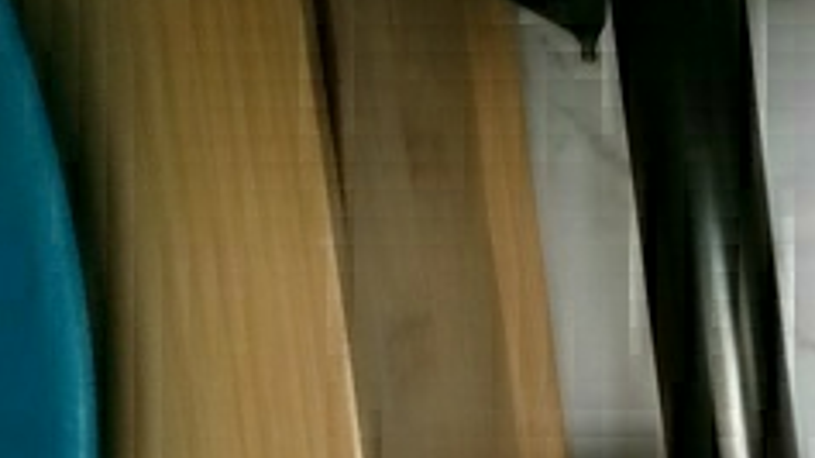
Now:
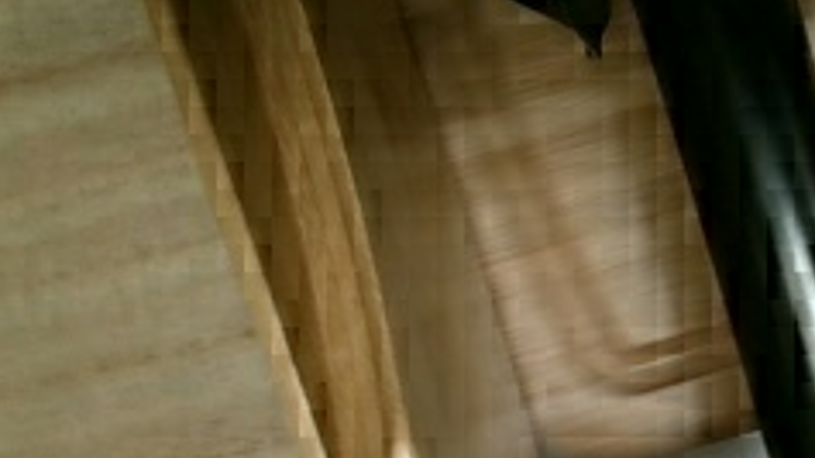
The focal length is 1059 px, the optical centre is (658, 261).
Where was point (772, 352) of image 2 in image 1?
moved
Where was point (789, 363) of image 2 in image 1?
moved
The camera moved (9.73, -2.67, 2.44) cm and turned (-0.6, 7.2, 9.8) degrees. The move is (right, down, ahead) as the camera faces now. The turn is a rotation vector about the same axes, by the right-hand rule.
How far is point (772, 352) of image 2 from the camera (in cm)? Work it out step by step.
In image 1: it moved, so can't triangulate
Depth ≈ 15.8 cm
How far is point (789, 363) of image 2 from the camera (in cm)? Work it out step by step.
In image 1: it moved, so can't triangulate
Depth ≈ 15.7 cm
